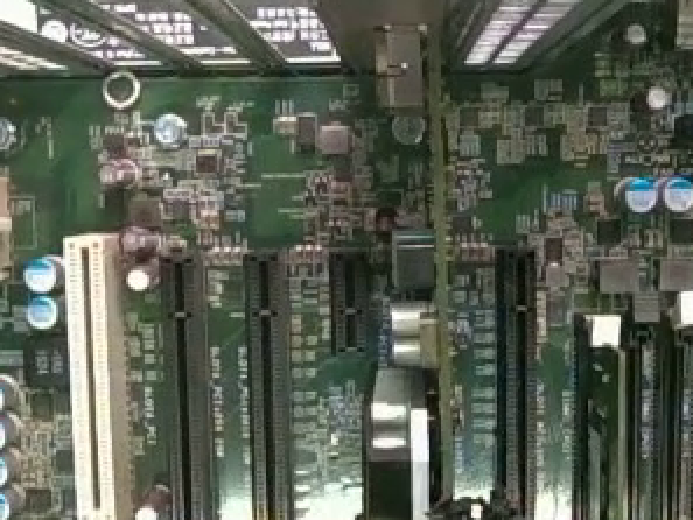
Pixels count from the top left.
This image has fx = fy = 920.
<question>How far is it from the surface at column 626, row 462 over to the surface at column 484, row 315 (cm)? Tell me briefly.</question>
<answer>5.2 centimetres</answer>
<question>Where along the depth axis is the surface at column 484, row 315, counting from the camera (cm)? Tell me briefly.</question>
<answer>Looks like 22.7 centimetres.</answer>
<question>Camera-to-surface at column 563, row 409 range (cm)? Tell me briefly.</question>
<answer>Estimated at 22.8 centimetres.</answer>
